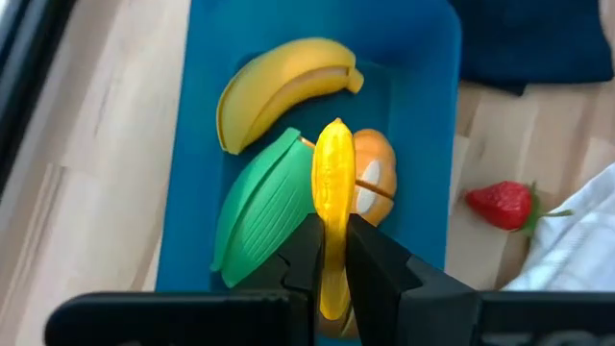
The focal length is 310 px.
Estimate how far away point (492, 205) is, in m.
0.20
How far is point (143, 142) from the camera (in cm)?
19.7
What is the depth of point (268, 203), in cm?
15.8
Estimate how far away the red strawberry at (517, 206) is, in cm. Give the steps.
Actual size ≈ 2.8 cm
Opposite edges: (512, 230), (522, 185)
Apparent size = sqrt((522 - 512)^2 + (230 - 185)^2) = 46 px
Distance = focal length * actual size / apparent size = 310 * 2.8 / 46 = 18.9 cm
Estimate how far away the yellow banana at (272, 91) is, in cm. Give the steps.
Actual size ≈ 9.0 cm
Opposite edges: (216, 121), (351, 51)
Apparent size = sqrt((351 - 216)^2 + (121 - 51)^2) = 152 px
Distance = focal length * actual size / apparent size = 310 * 9.0 / 152 = 18.4 cm
